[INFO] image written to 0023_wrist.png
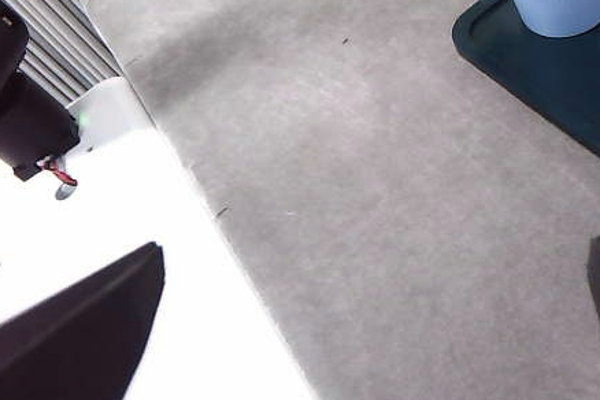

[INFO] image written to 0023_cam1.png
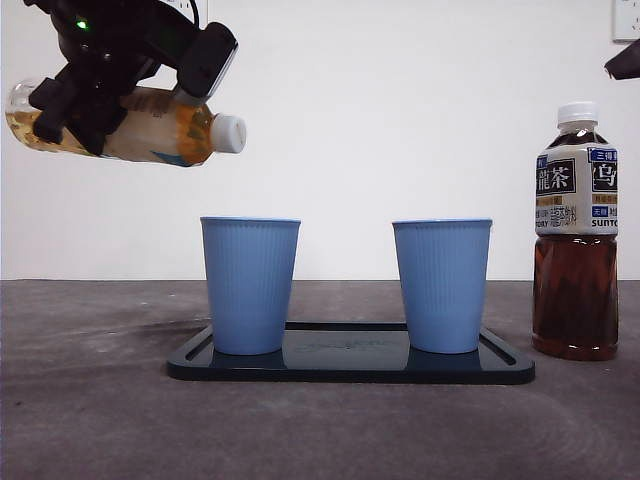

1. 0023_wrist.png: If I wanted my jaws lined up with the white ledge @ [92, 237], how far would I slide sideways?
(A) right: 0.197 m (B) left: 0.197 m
B
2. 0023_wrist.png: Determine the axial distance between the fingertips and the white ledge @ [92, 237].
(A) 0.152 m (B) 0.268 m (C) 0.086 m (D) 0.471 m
B
